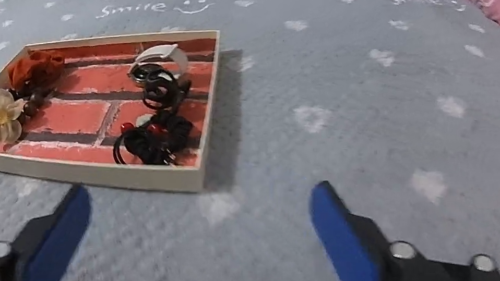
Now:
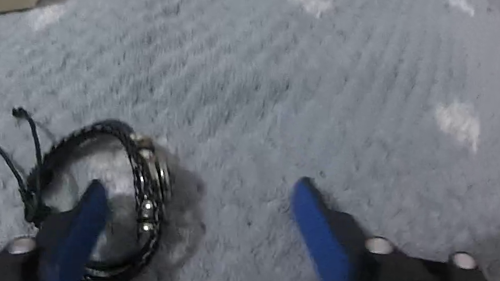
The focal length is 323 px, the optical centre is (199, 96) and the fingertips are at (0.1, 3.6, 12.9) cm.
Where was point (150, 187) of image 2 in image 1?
out of view
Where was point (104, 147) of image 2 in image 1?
out of view
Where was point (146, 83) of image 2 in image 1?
out of view
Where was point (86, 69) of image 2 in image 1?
[275, 276]
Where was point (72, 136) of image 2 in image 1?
out of view
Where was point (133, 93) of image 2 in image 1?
out of view
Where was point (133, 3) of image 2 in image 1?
[300, 205]
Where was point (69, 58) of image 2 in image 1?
[257, 262]
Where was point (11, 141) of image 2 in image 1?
out of view
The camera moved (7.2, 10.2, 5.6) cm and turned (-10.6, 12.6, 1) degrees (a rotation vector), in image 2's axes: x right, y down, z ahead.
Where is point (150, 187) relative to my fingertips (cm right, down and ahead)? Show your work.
In image 1: out of view, so can't triangulate
Estimated depth ~ 11.1 cm
Right of the camera ~ -1.7 cm
Down from the camera ~ 3.3 cm
From the fingertips = (right, down, depth) - fingertips = (-1.7, 3.3, 11.1) - (0.1, 3.6, 12.9) = (-1.8, -0.3, -1.8) cm
Between the fingers? yes
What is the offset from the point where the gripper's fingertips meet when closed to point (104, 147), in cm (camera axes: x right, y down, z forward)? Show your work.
In image 1: out of view, so can't triangulate
Estimated depth ~ 14.1 cm
Right of the camera ~ -4.3 cm
Down from the camera ~ 2.4 cm
From the fingertips = (right, down, depth) - fingertips = (-4.3, 2.4, 14.1) - (0.1, 3.6, 12.9) = (-4.4, -1.2, 1.2) cm
Between the fingers? maybe
